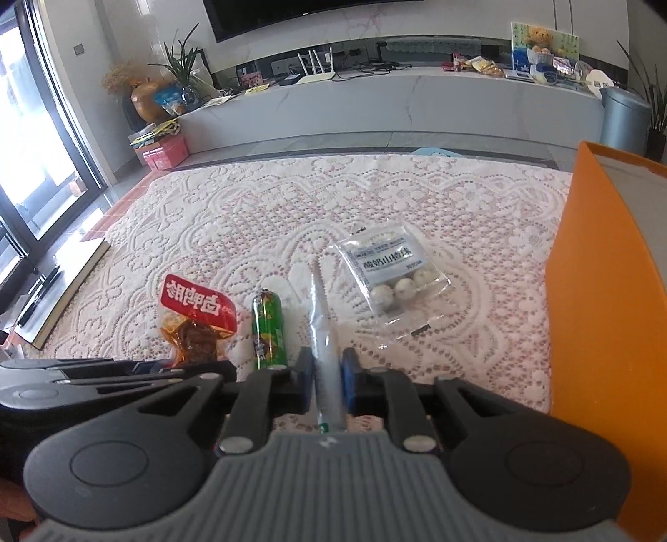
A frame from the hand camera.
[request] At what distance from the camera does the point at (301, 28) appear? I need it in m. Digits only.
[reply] 1.332
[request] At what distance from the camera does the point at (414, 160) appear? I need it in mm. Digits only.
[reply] 373
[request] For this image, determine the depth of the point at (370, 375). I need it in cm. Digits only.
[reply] 9.4
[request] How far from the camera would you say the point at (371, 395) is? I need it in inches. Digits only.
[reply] 3.4
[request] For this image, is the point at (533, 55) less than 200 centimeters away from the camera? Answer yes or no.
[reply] yes
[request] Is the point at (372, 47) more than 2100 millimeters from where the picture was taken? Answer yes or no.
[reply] no
